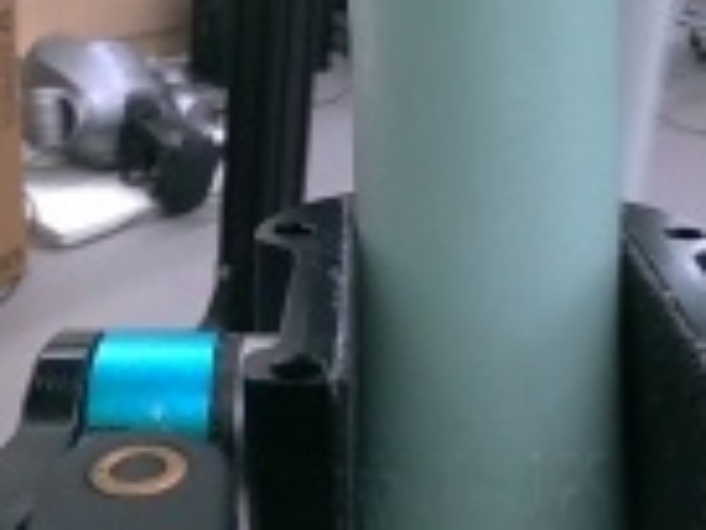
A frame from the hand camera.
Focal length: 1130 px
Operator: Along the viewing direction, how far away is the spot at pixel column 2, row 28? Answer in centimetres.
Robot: about 190.7 centimetres
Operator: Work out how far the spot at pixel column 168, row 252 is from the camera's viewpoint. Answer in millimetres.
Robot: about 2310 millimetres
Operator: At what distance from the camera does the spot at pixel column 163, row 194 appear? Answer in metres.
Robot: about 2.420 metres
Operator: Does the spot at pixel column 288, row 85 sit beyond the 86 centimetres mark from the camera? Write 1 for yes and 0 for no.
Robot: 1
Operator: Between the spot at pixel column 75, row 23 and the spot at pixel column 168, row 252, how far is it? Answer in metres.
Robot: about 1.102 metres
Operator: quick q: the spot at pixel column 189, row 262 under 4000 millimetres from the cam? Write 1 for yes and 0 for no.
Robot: 1
